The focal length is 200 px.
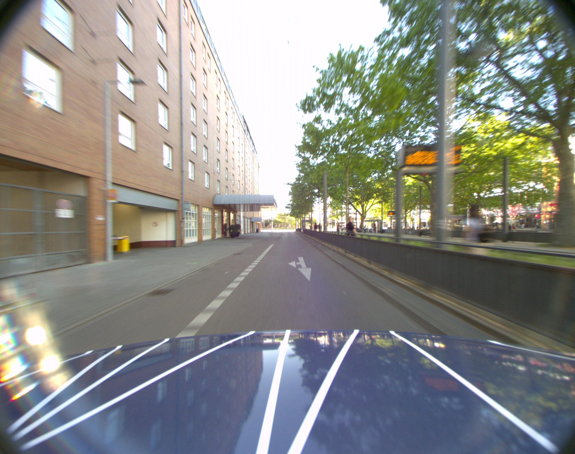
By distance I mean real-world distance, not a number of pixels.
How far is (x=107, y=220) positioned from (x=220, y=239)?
17.2 metres

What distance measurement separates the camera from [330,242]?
12729 millimetres

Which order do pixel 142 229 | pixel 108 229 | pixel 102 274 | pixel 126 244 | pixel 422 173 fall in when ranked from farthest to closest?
pixel 142 229, pixel 126 244, pixel 108 229, pixel 102 274, pixel 422 173

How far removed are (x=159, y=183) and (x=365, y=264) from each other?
14.1 metres

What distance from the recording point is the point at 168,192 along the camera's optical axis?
1495 cm

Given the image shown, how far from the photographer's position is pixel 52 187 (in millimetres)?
8989

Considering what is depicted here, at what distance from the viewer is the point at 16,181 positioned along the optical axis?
896cm

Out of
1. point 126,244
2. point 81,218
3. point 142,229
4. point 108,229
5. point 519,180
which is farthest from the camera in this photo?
point 519,180

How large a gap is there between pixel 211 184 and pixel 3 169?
1604 centimetres

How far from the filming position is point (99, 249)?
372 inches

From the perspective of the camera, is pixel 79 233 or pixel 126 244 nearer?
pixel 79 233

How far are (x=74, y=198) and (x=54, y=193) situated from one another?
139 centimetres

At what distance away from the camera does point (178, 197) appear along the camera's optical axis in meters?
16.4

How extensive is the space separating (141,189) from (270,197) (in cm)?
1417

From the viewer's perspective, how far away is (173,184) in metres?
15.6

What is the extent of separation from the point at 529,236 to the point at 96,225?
2679cm

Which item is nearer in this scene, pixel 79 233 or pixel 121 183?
pixel 79 233

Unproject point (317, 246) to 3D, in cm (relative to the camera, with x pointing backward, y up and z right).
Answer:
(-1572, -132, 224)

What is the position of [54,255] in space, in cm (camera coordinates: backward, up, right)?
(-909, -116, -1053)

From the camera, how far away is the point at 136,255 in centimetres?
1248

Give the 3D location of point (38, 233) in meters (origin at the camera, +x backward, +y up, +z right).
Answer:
(-7.29, -0.14, -9.02)

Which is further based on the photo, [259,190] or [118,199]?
[259,190]

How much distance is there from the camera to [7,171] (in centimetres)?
852
